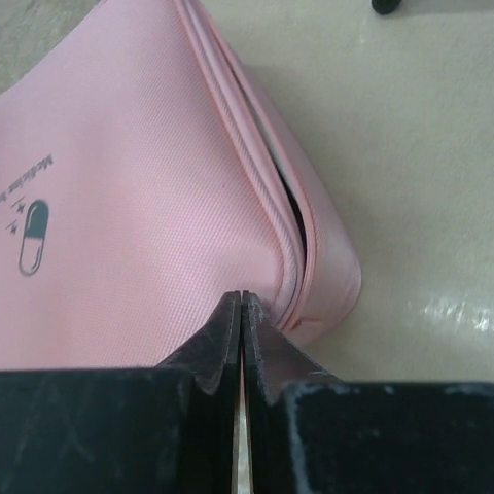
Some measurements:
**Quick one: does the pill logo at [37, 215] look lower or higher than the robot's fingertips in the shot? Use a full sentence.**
The pill logo at [37, 215] is higher in the shot.

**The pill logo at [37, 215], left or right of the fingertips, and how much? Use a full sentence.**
The side-to-side move that centers the gripper on the pill logo at [37, 215] is 10.9 cm left.

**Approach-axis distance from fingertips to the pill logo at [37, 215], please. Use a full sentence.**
The gripper's remaining advance to be level with the pill logo at [37, 215] is 6.9 cm.

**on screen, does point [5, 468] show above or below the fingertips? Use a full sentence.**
Point [5, 468] appears below the fingertips in the image.

